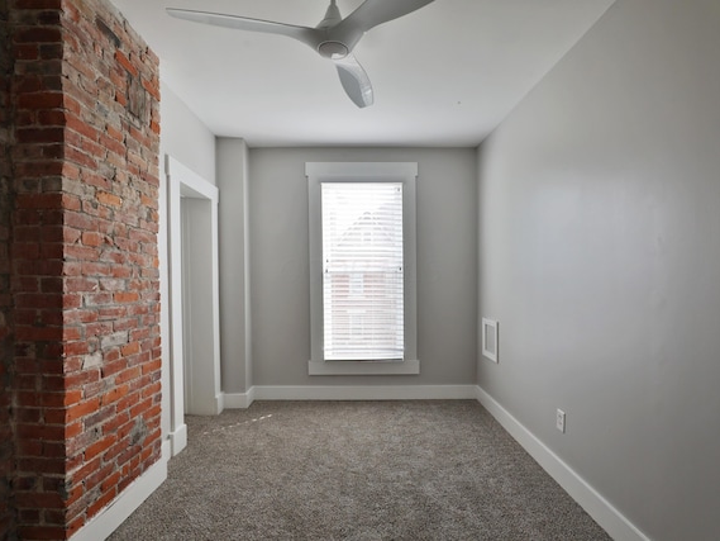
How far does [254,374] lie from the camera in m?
4.24

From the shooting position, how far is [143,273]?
2365 mm

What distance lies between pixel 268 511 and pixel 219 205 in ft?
8.73

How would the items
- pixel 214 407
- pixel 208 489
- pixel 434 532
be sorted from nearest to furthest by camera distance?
1. pixel 434 532
2. pixel 208 489
3. pixel 214 407

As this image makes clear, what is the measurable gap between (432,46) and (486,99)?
2.94 ft

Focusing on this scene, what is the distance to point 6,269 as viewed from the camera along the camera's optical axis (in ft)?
5.74

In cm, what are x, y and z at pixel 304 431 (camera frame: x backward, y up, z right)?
(-338, -126, -44)

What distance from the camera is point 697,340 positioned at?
5.04 feet

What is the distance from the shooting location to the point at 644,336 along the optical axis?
181 cm

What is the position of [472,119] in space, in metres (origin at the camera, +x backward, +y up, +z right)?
(-3.51, 1.23, 0.92)

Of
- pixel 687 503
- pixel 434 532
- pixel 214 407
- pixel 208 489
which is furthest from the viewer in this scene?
pixel 214 407

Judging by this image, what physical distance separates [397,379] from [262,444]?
5.19 feet

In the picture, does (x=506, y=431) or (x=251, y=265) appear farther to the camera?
(x=251, y=265)

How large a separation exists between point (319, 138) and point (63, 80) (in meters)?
2.42

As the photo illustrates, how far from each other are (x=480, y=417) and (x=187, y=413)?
2542 mm

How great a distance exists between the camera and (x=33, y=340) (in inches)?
68.7

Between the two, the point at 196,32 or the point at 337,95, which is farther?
the point at 337,95

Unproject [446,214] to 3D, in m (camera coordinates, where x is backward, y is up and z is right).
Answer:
(-4.26, 0.55, 0.85)

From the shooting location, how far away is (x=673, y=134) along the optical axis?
1649mm

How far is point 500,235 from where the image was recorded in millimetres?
3586

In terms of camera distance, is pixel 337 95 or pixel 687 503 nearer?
pixel 687 503

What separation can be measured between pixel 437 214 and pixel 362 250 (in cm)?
82

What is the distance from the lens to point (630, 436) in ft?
6.23
